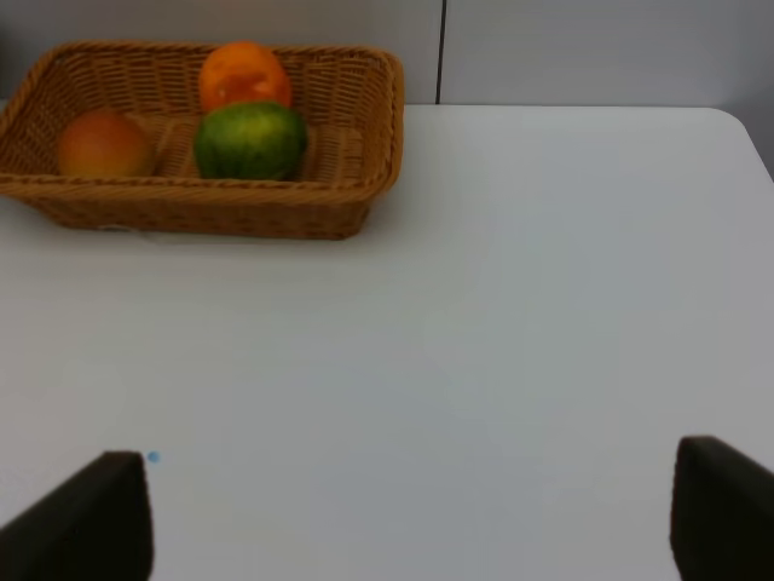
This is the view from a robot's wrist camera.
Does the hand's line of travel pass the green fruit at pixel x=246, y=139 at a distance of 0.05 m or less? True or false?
false
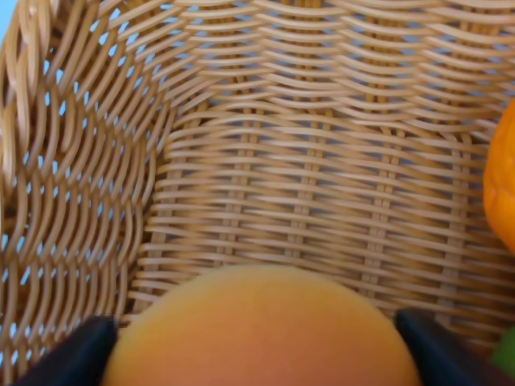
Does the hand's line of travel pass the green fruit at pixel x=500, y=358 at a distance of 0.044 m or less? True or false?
false
